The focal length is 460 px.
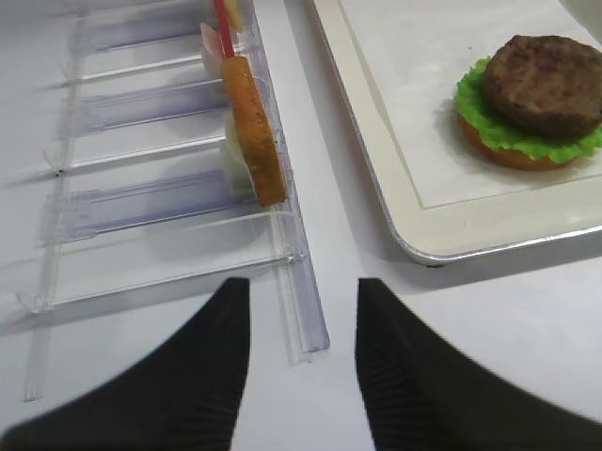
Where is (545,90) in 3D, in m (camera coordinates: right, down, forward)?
(0.170, -0.079, 0.325)

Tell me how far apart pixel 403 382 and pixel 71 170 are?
1.188ft

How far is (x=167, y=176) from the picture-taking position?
1.186 feet

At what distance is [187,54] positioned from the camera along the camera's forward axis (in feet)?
1.451

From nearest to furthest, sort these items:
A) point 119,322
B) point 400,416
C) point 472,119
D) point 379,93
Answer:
point 400,416 → point 119,322 → point 472,119 → point 379,93

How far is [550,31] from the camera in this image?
0.420m

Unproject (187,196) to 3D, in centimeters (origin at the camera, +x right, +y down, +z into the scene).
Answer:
(-8.7, -0.5, 34.9)

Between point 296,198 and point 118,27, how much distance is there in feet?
0.937

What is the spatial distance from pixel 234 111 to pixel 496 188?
194 millimetres

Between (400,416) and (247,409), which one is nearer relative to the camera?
(400,416)

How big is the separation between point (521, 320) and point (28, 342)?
306 millimetres

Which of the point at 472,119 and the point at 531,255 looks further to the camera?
the point at 472,119

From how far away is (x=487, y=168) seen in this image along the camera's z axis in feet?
1.116

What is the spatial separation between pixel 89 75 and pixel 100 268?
210 millimetres

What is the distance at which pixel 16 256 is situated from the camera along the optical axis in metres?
0.330

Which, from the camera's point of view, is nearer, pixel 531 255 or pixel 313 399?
pixel 313 399

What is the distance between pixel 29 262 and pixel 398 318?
0.315 meters

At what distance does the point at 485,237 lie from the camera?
0.310 meters

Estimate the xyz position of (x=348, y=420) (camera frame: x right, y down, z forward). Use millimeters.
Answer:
(25, 119, 256)

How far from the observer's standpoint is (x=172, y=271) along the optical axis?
31.5 cm

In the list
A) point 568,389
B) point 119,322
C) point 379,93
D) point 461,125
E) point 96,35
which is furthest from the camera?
point 96,35

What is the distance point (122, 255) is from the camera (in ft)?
1.067

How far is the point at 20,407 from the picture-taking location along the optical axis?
272mm
